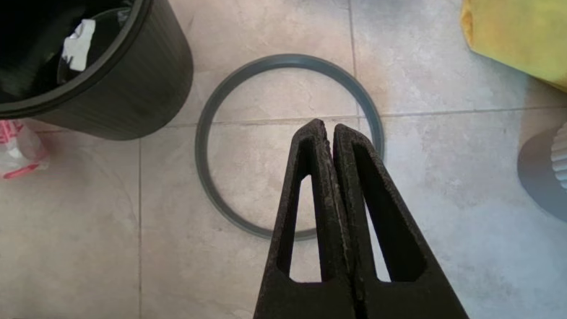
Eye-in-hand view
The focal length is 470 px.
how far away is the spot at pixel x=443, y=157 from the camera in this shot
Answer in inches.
The depth is 24.4 inches.
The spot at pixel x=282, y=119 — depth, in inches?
The spot at pixel x=282, y=119 sits about 25.2 inches away.
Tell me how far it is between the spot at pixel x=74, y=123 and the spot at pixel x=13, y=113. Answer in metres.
About 0.100 metres, straight-line.
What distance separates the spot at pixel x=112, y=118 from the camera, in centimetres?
Depth: 50.6 centimetres.
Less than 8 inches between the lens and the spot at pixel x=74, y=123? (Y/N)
N.
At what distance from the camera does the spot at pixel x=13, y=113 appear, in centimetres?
That's 38.9 centimetres.
